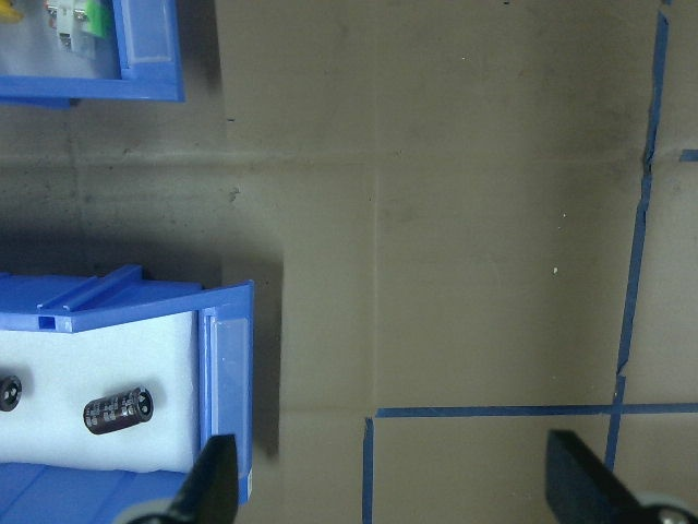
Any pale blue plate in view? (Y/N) N
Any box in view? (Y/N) Y
